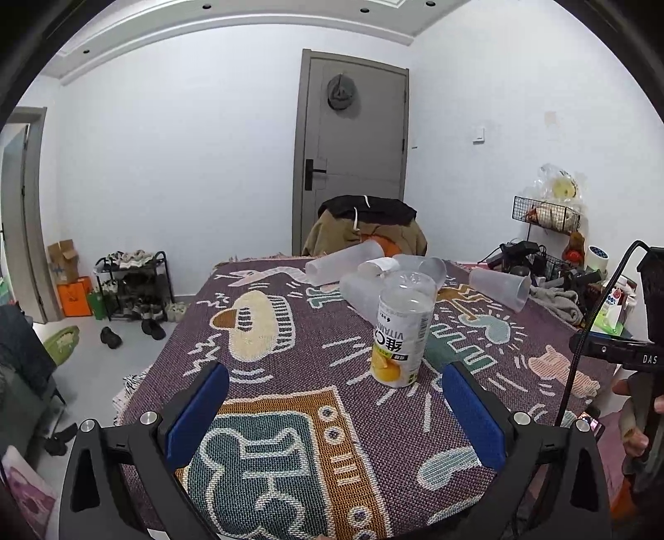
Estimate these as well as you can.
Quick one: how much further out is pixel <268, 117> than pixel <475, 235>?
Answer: 0.27 meters.
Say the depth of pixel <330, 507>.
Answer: 0.15 meters.
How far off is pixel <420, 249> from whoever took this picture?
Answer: 1.23 meters.
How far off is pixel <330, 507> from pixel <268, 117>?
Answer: 1.97 meters.
